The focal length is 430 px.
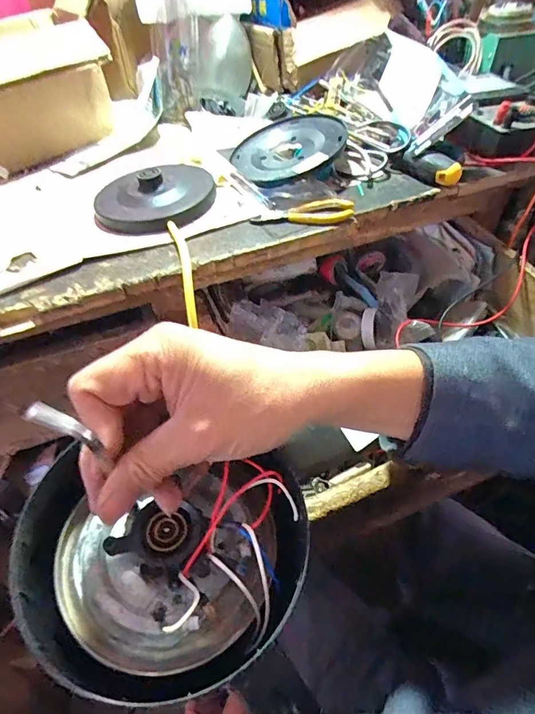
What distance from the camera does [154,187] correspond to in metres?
0.49

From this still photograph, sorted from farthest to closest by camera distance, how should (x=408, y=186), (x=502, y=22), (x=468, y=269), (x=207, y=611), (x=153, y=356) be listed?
(x=502, y=22)
(x=468, y=269)
(x=408, y=186)
(x=207, y=611)
(x=153, y=356)

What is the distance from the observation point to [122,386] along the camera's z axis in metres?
0.20

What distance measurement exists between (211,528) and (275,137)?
1.586 ft

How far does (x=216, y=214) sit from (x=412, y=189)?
0.23m

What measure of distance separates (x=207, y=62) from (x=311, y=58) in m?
0.17

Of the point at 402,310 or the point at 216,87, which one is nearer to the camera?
the point at 402,310

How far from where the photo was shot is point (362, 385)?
239 millimetres

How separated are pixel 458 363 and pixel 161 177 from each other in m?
0.39

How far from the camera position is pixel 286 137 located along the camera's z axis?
53.8cm

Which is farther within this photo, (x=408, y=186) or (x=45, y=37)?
(x=45, y=37)

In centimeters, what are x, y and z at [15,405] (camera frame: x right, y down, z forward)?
(-28.1, 5.4, 47.7)

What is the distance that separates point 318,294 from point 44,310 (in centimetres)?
31.6

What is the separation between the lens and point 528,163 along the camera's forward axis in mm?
484

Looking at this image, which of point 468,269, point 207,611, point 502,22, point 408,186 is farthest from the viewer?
point 502,22

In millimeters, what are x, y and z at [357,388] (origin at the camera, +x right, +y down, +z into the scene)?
(50, 17, 238)

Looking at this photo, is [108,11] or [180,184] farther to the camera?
[108,11]

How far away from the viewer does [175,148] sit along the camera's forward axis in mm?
609

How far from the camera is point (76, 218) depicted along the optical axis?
49.3cm

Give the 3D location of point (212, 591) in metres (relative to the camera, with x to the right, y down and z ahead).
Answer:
(-0.031, 0.131, 0.240)

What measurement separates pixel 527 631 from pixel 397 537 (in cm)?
13.5

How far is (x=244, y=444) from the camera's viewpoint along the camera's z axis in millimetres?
216

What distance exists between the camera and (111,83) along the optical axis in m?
0.68
